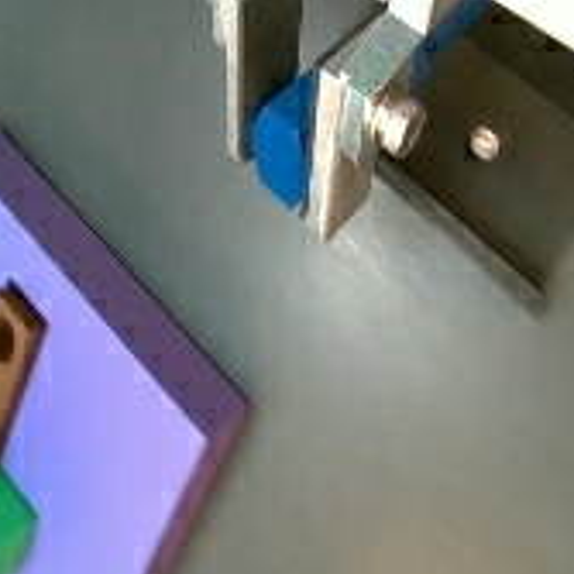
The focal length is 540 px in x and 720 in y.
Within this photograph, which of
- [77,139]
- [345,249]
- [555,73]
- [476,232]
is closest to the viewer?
[555,73]

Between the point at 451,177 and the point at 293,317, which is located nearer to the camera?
the point at 451,177

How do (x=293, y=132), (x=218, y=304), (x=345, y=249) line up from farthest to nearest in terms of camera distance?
(x=218, y=304)
(x=345, y=249)
(x=293, y=132)

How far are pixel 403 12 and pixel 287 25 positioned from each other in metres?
0.050

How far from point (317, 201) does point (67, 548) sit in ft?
0.771

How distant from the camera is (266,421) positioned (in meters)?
0.300

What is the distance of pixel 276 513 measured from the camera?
302mm

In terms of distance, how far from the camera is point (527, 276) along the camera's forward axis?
243 millimetres

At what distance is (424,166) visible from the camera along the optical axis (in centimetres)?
25.4

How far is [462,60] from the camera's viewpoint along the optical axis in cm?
24.5

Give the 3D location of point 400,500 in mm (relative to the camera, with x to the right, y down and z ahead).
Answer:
(57, 81, 277)

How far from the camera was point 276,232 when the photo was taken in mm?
290

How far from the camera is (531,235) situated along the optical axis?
0.242 metres

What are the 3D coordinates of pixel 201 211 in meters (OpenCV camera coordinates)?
(-0.049, -0.032, 0.304)

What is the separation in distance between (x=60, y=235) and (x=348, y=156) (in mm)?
230

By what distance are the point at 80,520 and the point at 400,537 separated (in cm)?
16.8

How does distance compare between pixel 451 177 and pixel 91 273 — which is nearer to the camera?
pixel 451 177

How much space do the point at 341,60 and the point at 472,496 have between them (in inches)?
8.03

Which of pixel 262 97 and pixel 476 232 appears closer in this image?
pixel 262 97

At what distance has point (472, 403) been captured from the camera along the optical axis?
0.860 feet

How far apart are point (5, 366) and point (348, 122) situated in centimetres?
24.0

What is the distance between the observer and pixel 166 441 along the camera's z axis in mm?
260

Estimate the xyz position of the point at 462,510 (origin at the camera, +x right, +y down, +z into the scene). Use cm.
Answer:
(8.5, 8.2, 26.7)
